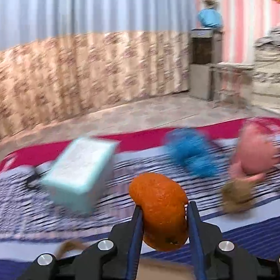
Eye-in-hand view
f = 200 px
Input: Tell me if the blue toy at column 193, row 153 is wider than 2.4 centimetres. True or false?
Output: True.
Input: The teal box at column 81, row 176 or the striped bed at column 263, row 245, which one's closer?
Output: The striped bed is nearer.
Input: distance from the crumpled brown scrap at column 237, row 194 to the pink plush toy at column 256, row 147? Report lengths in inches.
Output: Looks like 3.5 inches.
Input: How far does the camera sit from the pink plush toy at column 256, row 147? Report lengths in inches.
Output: Looks like 10.8 inches.
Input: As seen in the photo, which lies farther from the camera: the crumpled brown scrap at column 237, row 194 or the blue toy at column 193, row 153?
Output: Farther: the blue toy
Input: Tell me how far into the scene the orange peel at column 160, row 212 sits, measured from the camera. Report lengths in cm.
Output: Depth: 10.7 centimetres.
